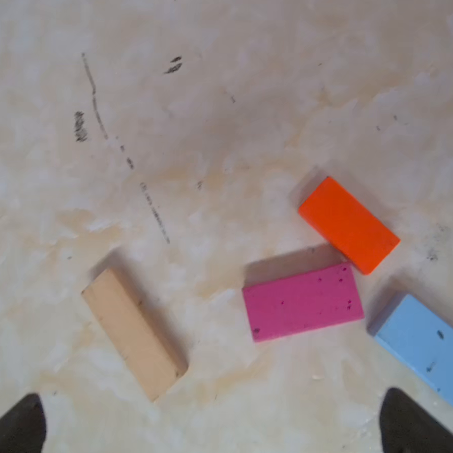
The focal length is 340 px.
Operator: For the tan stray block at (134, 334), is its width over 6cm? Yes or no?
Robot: no
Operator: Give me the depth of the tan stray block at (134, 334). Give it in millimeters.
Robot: around 202mm
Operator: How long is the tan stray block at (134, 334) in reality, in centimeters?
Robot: around 7.4cm
